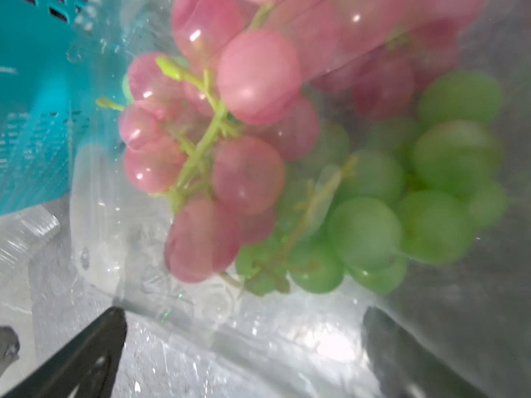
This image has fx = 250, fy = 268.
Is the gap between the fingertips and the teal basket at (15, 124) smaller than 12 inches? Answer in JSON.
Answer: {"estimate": true}
